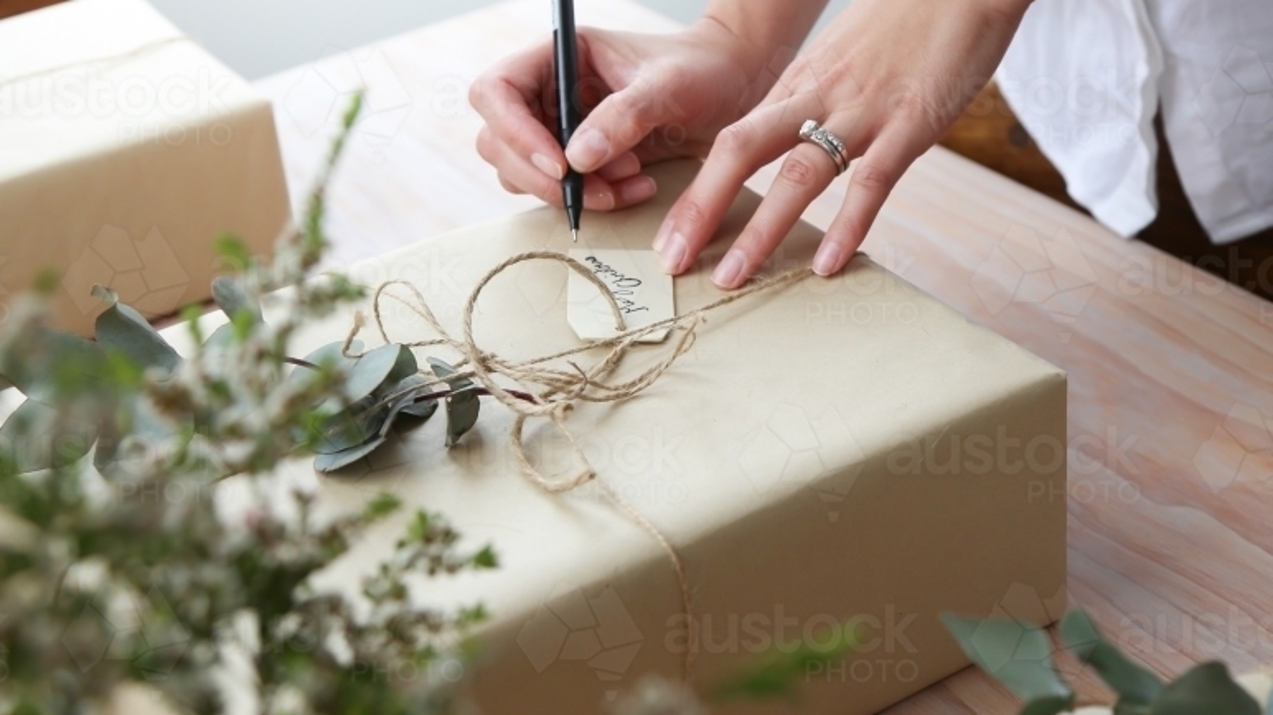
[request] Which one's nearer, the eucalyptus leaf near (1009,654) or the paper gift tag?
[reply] the eucalyptus leaf
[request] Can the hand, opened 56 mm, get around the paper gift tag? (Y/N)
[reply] Y
